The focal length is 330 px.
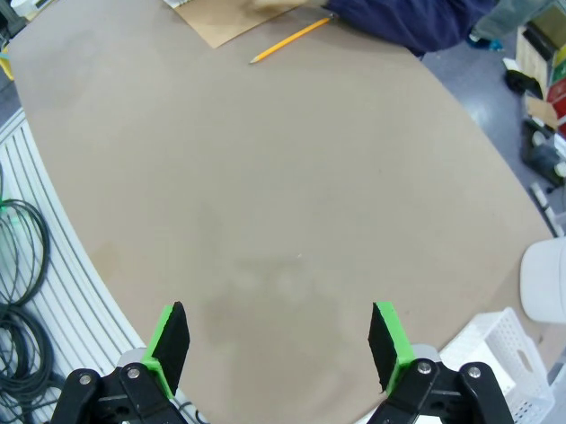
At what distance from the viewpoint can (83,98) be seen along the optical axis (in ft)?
1.443

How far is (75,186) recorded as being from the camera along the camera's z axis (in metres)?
0.410

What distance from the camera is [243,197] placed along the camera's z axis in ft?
1.369

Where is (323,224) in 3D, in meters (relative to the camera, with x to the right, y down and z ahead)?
(0.052, 0.015, 0.415)

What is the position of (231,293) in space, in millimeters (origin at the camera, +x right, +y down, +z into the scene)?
(-64, 100, 392)

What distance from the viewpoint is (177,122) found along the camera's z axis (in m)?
0.435

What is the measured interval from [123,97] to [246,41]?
0.211 metres

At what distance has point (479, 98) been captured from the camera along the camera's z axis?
148.3cm

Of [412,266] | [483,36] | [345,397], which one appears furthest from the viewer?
[483,36]

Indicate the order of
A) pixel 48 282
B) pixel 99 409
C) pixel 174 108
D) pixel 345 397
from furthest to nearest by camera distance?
1. pixel 48 282
2. pixel 174 108
3. pixel 345 397
4. pixel 99 409

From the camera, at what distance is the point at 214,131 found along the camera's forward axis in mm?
435

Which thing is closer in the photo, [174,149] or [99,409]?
[99,409]

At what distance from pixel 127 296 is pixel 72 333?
0.247 m

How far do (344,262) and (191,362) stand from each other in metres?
0.232

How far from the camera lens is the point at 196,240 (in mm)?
403

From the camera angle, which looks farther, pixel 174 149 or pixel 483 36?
pixel 483 36

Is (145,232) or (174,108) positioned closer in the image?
(145,232)

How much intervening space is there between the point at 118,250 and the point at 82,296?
0.210m

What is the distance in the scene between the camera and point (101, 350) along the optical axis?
1.594ft

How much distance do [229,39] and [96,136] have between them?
25.5 cm

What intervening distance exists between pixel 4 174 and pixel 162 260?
526 mm

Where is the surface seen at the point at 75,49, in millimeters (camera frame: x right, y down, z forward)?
(-378, -299, 461)

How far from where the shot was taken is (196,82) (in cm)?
45.0
